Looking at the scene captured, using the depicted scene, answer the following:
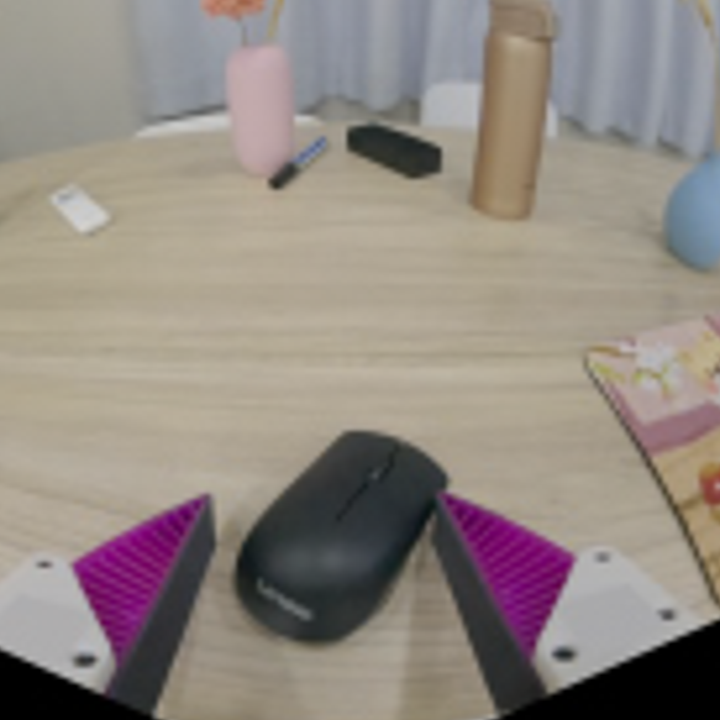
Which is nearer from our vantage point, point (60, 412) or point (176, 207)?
point (60, 412)

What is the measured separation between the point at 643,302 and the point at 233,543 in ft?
1.161

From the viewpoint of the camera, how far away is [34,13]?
2.201 ft

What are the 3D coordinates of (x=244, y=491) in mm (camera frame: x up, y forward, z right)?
(-64, 212, -55)

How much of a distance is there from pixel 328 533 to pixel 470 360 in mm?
159

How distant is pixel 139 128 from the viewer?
0.972 meters

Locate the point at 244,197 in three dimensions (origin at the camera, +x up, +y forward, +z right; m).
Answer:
(0.167, 0.441, -0.117)

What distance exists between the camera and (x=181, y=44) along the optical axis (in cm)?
80.0

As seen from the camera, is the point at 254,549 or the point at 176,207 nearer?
the point at 254,549

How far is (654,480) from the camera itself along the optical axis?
0.710 ft

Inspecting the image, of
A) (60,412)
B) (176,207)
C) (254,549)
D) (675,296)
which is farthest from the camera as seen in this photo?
(176,207)

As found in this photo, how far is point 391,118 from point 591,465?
39.80 inches

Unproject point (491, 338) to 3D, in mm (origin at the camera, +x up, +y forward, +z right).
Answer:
(13, 296, 87)

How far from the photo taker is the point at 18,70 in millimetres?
779

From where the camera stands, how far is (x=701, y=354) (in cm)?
28.3

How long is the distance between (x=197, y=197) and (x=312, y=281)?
0.206m

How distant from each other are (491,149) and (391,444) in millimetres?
306

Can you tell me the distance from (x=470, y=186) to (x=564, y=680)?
48.8 centimetres

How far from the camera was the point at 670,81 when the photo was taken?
86.1 centimetres

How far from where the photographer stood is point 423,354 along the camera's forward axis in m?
0.284

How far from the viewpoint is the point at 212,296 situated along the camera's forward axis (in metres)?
0.319

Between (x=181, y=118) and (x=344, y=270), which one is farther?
(x=181, y=118)

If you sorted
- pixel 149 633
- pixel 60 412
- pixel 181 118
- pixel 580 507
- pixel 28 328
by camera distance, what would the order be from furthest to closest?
1. pixel 181 118
2. pixel 28 328
3. pixel 60 412
4. pixel 580 507
5. pixel 149 633
